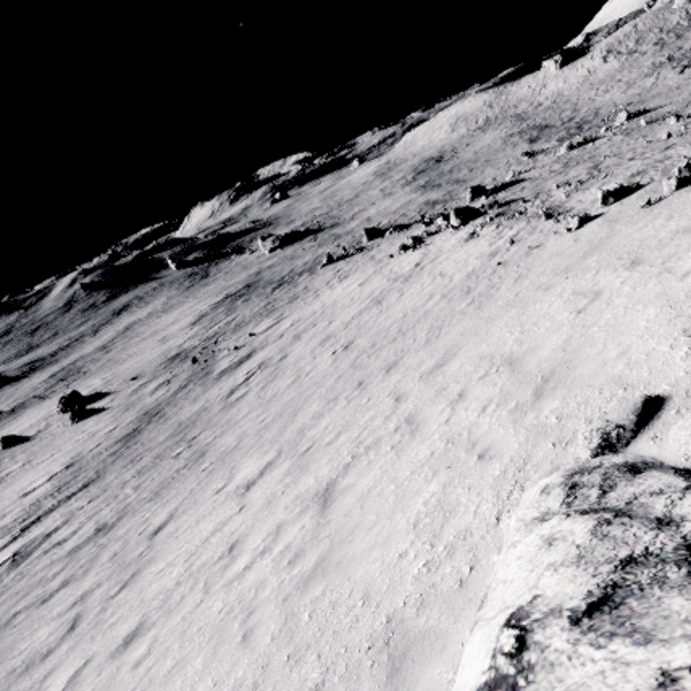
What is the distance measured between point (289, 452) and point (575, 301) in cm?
710

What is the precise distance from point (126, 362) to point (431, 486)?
43.5 metres

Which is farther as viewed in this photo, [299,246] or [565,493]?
[299,246]

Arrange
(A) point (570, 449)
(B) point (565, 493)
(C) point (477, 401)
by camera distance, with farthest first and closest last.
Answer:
(C) point (477, 401) > (A) point (570, 449) > (B) point (565, 493)

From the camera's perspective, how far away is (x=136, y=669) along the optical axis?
7888mm

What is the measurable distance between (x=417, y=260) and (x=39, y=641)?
22.2m

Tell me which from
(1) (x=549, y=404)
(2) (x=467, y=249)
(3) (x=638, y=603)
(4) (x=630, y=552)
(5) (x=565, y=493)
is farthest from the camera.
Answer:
(2) (x=467, y=249)

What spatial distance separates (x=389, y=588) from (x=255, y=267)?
67497 millimetres

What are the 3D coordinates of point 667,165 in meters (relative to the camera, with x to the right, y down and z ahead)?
(9.94, -5.49, 16.25)

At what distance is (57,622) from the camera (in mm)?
10991

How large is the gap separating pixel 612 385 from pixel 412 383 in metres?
5.34

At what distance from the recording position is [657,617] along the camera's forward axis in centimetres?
267

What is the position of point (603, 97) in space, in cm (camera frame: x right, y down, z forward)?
(3435, -3272, 7103)

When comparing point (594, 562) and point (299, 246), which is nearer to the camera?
point (594, 562)

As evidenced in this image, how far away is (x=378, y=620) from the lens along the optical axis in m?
5.70

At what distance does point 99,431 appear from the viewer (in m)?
26.1

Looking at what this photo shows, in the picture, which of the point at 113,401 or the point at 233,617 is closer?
the point at 233,617

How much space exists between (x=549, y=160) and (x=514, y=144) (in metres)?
23.7

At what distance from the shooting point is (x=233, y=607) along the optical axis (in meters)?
7.78

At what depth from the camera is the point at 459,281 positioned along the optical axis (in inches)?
695

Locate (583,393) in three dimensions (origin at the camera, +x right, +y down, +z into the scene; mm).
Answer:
(3255, 668, 6972)

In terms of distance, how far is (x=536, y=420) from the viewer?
281 inches

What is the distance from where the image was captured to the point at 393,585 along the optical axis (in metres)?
6.09
